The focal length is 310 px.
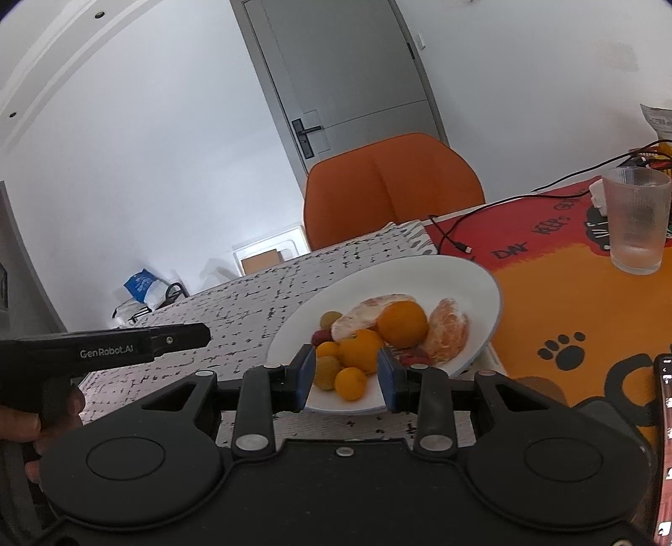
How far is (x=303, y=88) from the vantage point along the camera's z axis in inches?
58.57

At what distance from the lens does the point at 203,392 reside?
7.6 centimetres

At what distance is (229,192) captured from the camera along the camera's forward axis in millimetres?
1721

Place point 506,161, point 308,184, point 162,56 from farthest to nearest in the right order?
point 162,56 > point 506,161 > point 308,184

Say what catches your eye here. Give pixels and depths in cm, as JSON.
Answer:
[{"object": "orange mat", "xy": [566, 294], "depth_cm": 25.3}]

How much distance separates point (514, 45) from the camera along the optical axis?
2.057 ft

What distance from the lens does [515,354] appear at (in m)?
0.22

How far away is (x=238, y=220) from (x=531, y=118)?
1.60 m

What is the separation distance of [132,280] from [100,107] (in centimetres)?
126.2

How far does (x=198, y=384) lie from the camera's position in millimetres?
80

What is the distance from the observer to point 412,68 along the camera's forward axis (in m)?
1.44

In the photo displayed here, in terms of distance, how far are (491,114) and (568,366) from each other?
112.9 centimetres

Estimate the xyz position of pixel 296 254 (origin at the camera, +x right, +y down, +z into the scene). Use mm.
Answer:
(-292, -137, 1854)

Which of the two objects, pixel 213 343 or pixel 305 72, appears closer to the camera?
pixel 213 343

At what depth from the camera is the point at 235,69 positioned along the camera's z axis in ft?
4.66

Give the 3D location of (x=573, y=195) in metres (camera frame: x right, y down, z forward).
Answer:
(0.419, -0.152, 0.450)

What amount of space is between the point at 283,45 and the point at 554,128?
146.4 cm

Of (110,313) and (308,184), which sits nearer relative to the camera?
(308,184)
